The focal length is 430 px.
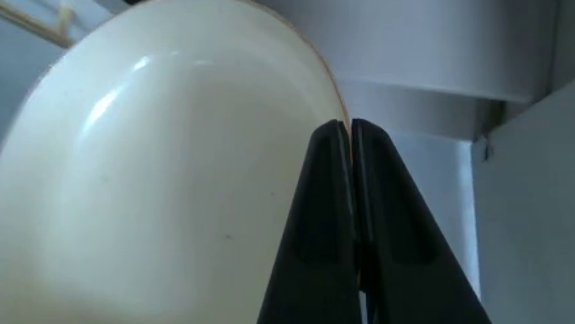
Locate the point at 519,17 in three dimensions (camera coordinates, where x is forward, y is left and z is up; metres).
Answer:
(0.426, -0.246, 0.153)

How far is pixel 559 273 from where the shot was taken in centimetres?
39.1

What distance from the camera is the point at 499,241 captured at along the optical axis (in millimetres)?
573

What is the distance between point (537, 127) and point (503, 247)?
0.197 m

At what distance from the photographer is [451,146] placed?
2.695 feet

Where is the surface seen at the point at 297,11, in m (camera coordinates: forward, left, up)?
(0.477, -0.012, 0.172)

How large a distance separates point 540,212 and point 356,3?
30.2cm

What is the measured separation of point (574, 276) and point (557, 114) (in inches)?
5.92

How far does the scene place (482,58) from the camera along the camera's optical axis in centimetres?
43.9

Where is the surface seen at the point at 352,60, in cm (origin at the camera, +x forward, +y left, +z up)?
(46.6, -7.3, 11.3)

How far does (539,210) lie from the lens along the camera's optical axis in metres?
0.436

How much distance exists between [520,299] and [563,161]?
0.657ft

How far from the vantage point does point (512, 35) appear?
43.0 centimetres

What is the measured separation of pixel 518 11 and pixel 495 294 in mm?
388

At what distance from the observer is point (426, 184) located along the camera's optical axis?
2.689 feet

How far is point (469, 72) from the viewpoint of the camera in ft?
1.455

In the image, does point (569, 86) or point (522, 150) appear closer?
point (569, 86)

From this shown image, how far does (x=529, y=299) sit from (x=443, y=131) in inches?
13.29

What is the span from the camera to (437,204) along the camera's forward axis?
0.811 meters
